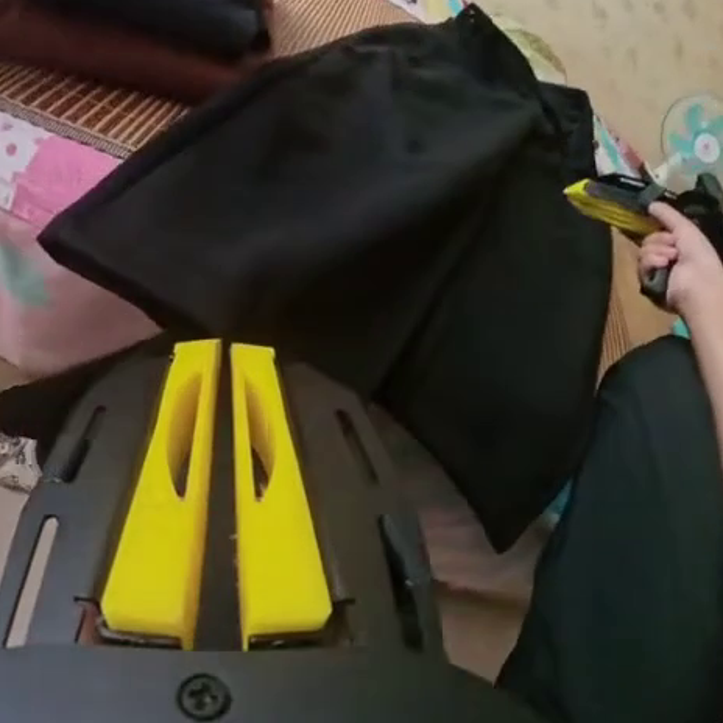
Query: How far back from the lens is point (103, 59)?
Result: 24.3 cm
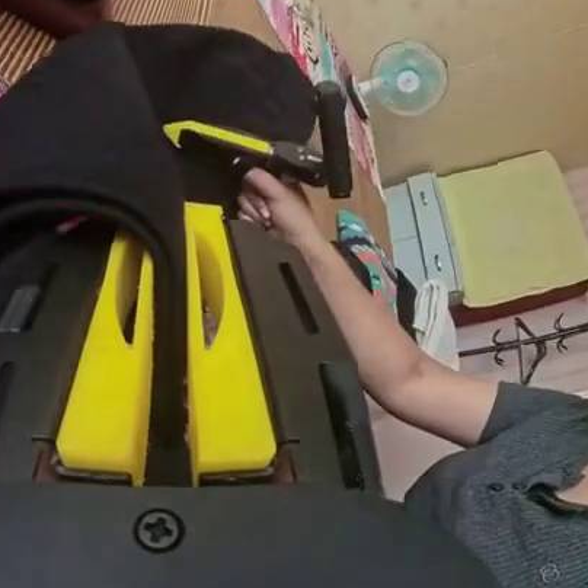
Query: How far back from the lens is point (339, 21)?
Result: 171.6 cm
